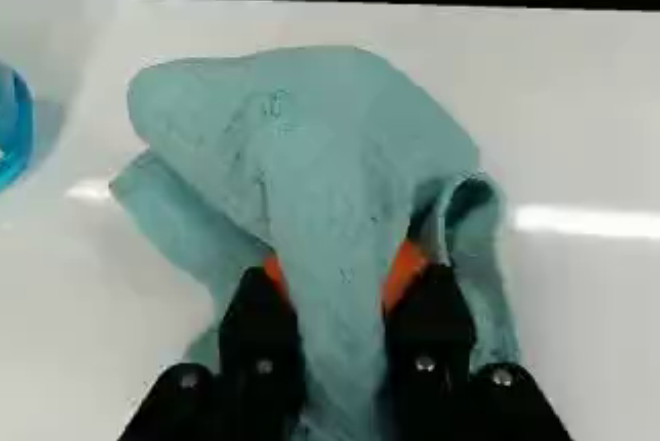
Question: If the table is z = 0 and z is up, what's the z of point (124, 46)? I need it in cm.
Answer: 0.0 centimeters

